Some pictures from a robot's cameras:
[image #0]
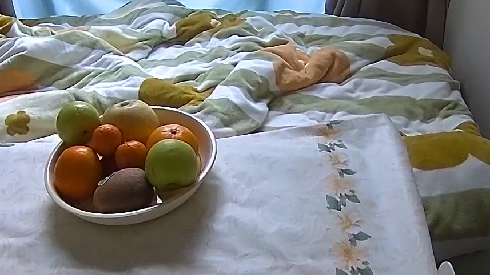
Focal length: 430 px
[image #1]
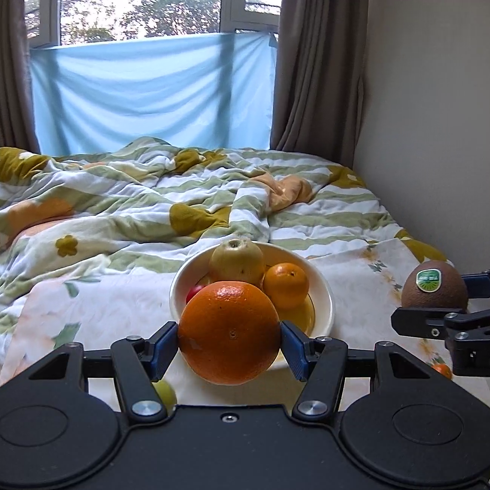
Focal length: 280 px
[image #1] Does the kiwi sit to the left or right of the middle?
right
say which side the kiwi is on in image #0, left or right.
left
